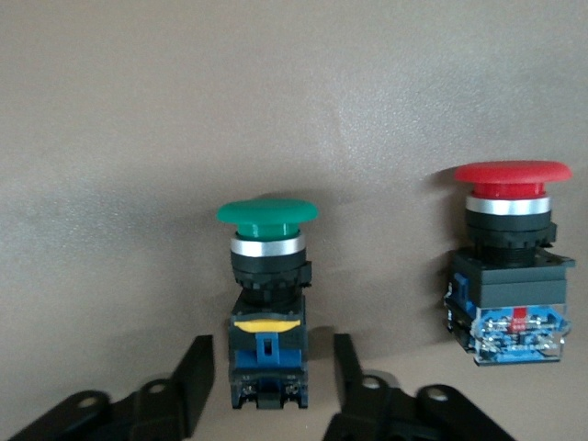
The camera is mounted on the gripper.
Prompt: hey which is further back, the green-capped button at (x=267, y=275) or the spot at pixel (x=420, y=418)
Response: Between the green-capped button at (x=267, y=275) and the spot at pixel (x=420, y=418), the greater distance from the camera belongs to the green-capped button at (x=267, y=275).

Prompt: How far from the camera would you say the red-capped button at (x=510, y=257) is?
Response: The red-capped button at (x=510, y=257) lies at roughly 135 mm from the camera.

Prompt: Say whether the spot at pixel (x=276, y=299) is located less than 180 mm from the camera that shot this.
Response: Yes

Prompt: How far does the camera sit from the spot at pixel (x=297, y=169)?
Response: The range from the camera to the spot at pixel (x=297, y=169) is 154 mm.

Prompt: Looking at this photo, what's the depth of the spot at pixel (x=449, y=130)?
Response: The z-distance from the camera to the spot at pixel (x=449, y=130) is 151 mm.

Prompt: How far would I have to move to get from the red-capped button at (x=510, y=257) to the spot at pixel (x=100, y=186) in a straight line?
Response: A straight line from the red-capped button at (x=510, y=257) to the spot at pixel (x=100, y=186) would be 171 mm long.

